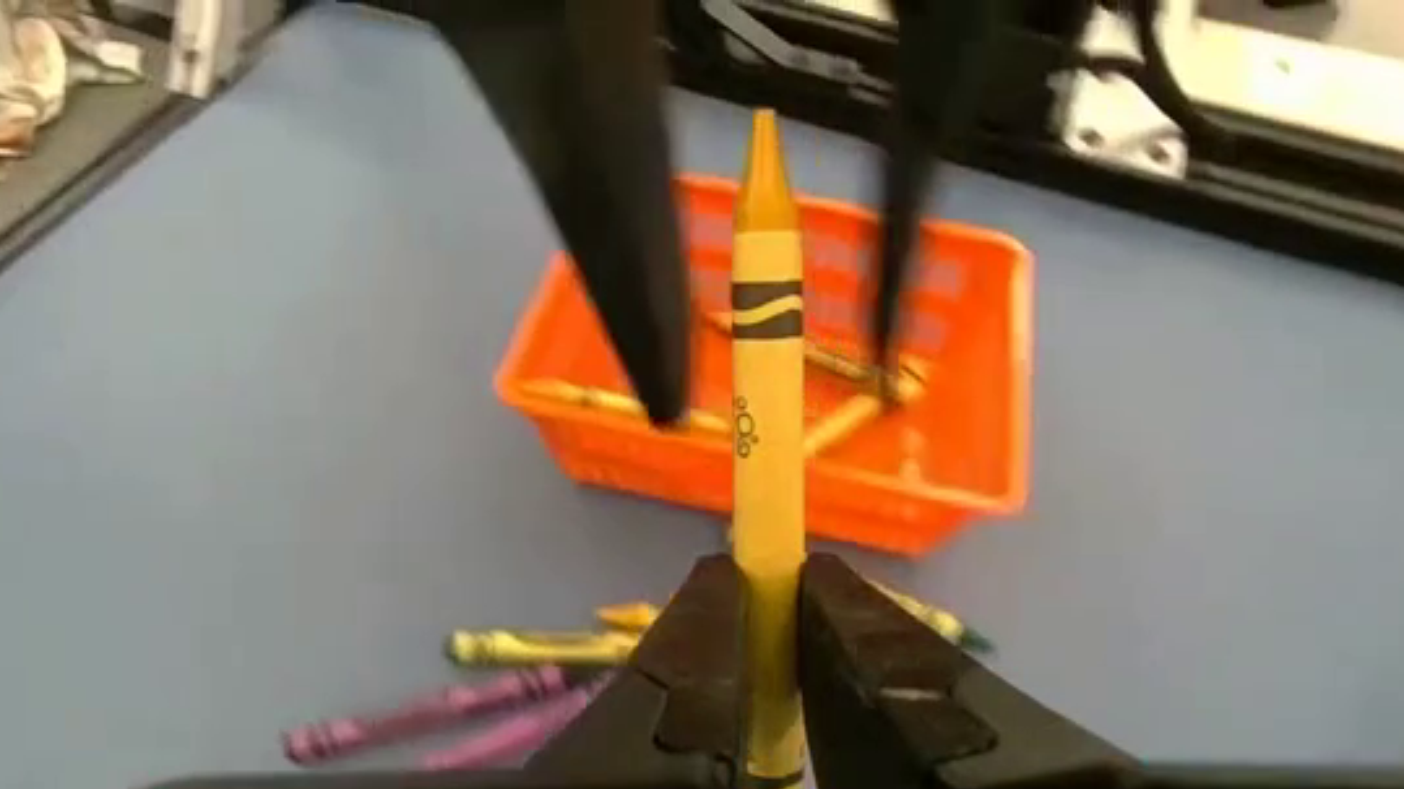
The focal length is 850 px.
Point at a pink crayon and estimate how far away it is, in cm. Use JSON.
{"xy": [321, 740], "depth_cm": 24.0}
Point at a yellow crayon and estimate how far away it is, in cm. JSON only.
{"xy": [769, 300], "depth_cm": 9.6}
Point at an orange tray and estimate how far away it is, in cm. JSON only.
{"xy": [970, 282], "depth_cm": 29.9}
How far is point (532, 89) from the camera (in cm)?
10.6
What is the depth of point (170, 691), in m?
0.252
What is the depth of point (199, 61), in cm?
40.9
